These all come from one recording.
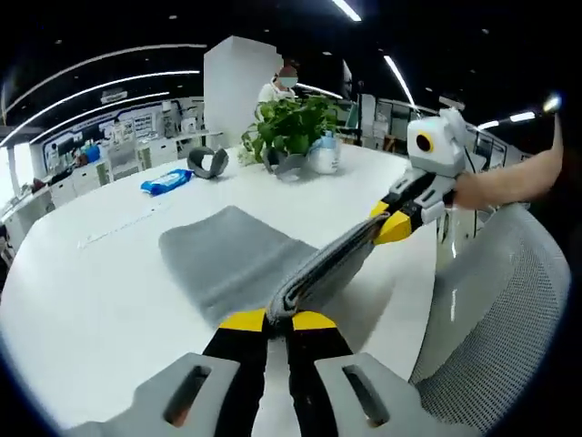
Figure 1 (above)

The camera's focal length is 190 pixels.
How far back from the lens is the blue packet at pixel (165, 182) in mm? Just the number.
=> 536
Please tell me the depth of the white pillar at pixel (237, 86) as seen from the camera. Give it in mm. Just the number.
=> 2631
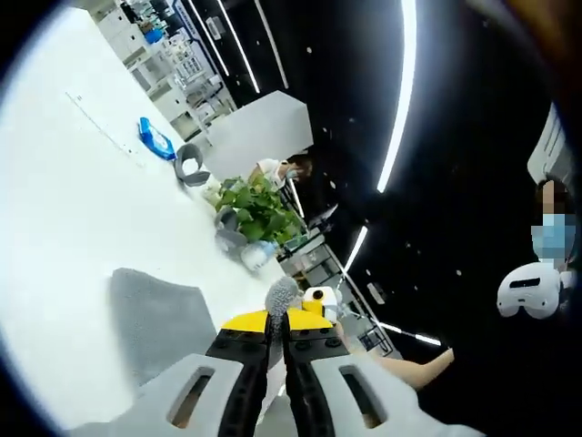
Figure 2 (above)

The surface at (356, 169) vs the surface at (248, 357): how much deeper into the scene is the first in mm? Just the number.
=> 3324
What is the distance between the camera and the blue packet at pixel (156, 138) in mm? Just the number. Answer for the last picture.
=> 469
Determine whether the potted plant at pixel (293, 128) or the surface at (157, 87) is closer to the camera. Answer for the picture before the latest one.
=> potted plant at pixel (293, 128)
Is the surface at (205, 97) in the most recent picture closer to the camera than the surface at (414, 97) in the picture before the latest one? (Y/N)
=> Y.
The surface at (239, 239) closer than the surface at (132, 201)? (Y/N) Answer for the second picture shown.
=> N.
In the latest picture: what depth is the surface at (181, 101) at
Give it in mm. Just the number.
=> 1970
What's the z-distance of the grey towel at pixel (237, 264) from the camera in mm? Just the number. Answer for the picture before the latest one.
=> 275
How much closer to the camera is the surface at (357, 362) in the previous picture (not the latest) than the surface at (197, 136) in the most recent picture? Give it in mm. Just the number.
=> 2932
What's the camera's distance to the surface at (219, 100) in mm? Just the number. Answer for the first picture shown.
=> 2843
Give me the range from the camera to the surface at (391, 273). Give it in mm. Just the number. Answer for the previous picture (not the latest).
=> 263
